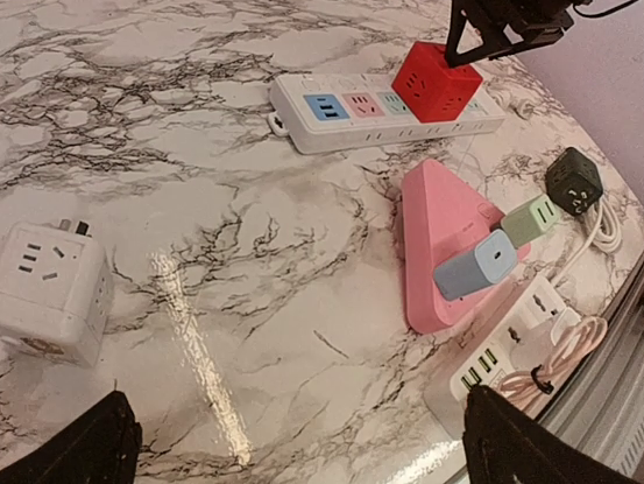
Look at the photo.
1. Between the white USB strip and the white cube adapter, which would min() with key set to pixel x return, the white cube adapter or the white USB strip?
the white cube adapter
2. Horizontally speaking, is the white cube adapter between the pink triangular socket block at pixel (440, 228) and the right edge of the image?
no
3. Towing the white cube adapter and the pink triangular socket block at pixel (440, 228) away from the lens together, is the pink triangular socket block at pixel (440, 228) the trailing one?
no
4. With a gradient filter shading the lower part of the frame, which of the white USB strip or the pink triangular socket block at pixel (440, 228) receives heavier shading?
the white USB strip
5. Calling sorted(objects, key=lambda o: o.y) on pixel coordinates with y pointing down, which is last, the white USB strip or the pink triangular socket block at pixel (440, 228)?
the white USB strip
